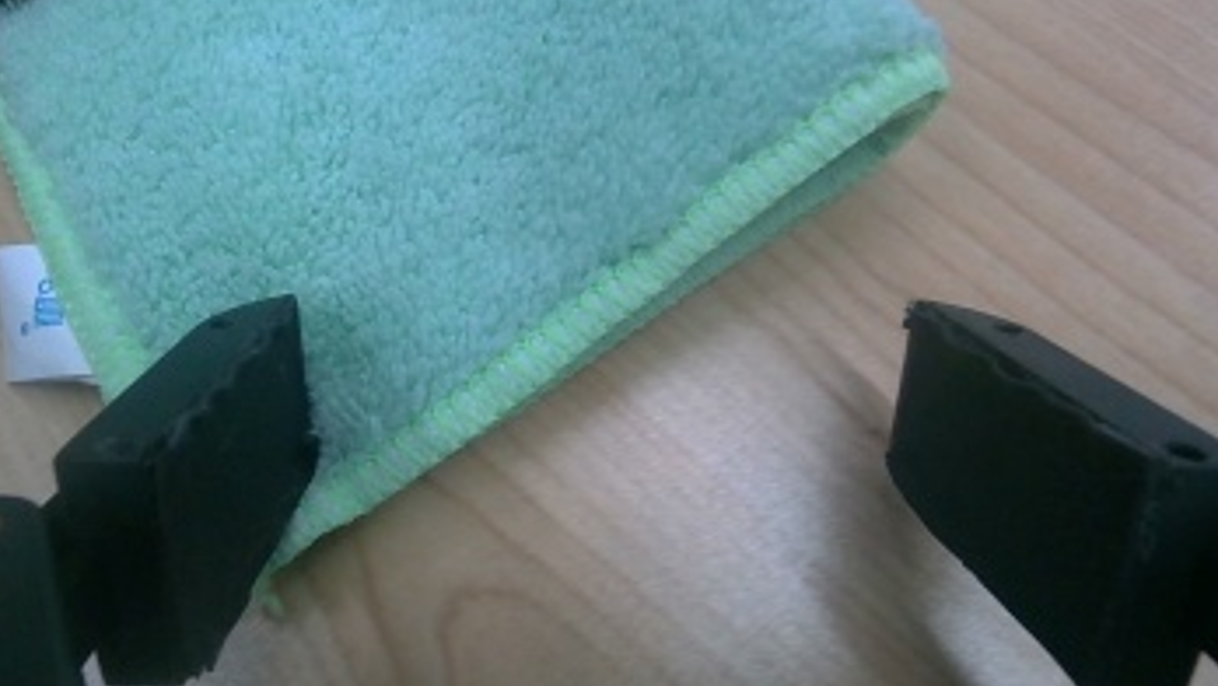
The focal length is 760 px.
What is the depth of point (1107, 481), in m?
0.061
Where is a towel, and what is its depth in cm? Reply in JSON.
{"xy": [456, 103], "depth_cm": 10.1}
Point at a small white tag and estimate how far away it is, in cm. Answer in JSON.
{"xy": [43, 355], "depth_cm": 11.1}
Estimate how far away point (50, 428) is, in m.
0.109
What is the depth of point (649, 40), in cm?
9.7
